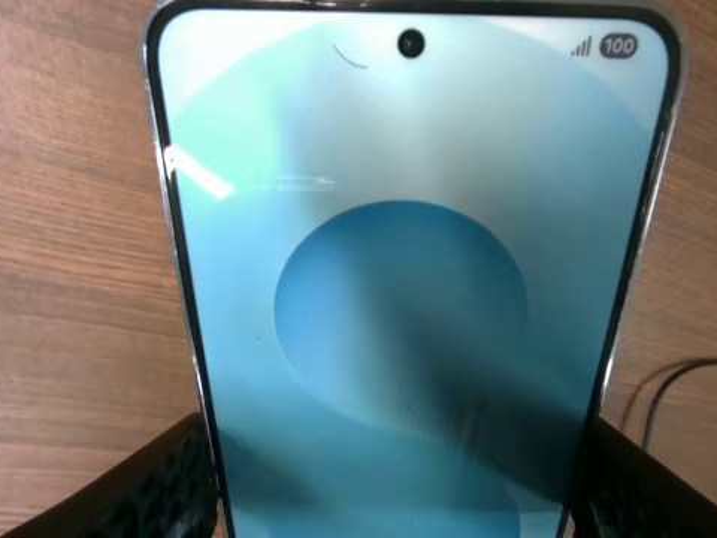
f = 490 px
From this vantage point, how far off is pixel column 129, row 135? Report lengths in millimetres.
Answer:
218
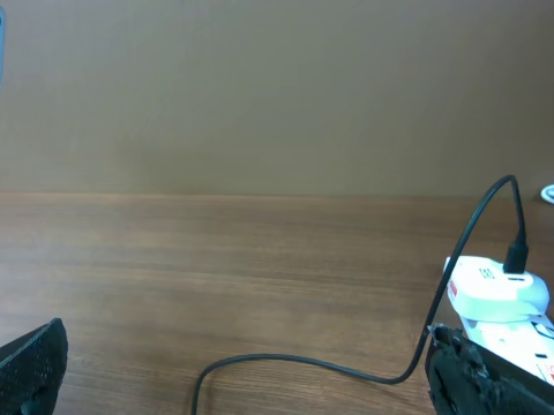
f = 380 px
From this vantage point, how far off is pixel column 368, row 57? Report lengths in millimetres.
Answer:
535
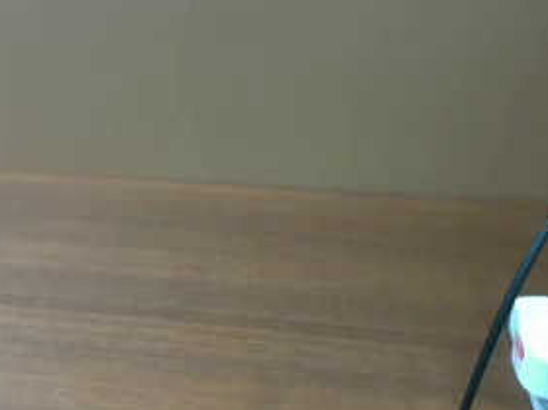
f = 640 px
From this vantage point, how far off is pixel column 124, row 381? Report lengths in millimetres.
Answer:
380
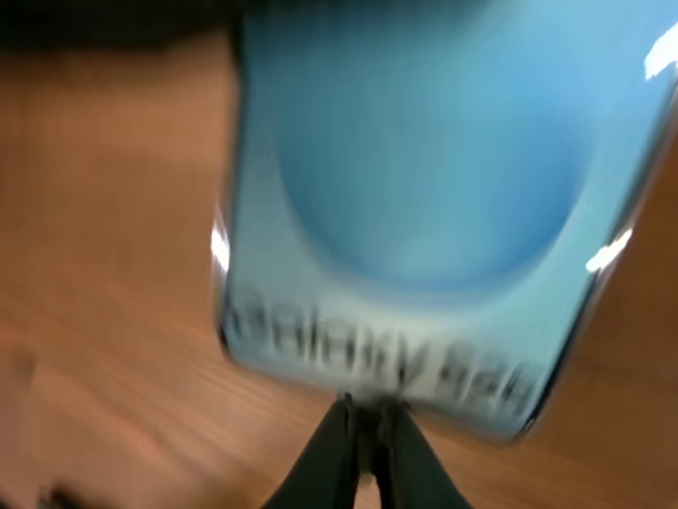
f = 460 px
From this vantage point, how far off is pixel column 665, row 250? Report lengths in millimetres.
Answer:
224
